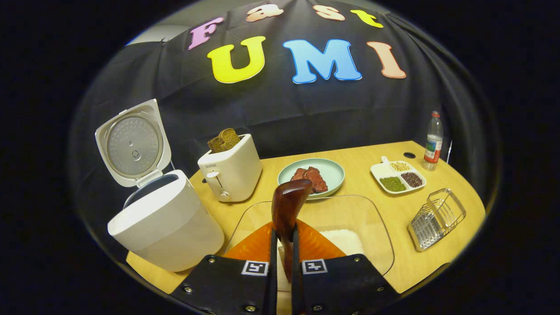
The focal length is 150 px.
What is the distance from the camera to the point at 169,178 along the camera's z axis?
0.997ft

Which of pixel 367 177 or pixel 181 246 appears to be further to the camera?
pixel 367 177

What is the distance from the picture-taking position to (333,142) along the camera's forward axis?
0.67m

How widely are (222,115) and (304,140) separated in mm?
446

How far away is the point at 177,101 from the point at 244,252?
3.063ft

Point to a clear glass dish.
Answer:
(374, 222)

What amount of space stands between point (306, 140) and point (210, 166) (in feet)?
1.56

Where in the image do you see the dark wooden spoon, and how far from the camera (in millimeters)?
(288, 208), 96 millimeters

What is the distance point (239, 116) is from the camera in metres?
0.68

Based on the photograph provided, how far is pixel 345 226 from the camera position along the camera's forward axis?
24.9 cm

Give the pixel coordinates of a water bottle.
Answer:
[433,141]

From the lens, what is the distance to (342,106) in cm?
58.8

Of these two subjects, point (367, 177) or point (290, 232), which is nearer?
point (290, 232)

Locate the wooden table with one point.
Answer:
[453,195]

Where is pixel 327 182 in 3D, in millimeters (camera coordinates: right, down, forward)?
(143, 84, 412)

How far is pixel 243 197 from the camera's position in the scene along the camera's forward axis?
409 mm

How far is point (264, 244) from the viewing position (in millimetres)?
92

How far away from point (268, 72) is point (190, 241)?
73.9 centimetres

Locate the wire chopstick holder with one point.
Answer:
(436, 218)

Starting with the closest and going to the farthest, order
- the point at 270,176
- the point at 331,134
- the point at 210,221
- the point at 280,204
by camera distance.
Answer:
the point at 280,204
the point at 210,221
the point at 270,176
the point at 331,134

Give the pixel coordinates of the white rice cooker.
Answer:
[163,226]

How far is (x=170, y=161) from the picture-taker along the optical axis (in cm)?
77.5

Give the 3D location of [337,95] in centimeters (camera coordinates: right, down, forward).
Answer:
(26.1, -32.3, 57.1)
